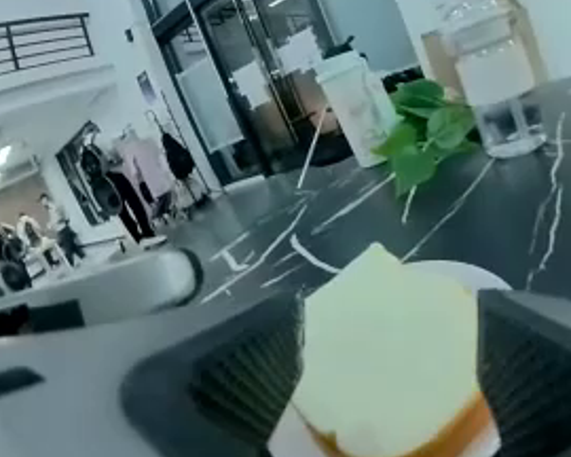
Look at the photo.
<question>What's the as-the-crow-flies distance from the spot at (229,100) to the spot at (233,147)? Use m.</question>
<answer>0.65 m</answer>
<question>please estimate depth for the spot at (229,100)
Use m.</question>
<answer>3.95 m</answer>
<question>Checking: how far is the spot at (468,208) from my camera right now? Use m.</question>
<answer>0.26 m</answer>
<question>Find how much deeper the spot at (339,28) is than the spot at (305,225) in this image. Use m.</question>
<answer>2.52 m</answer>
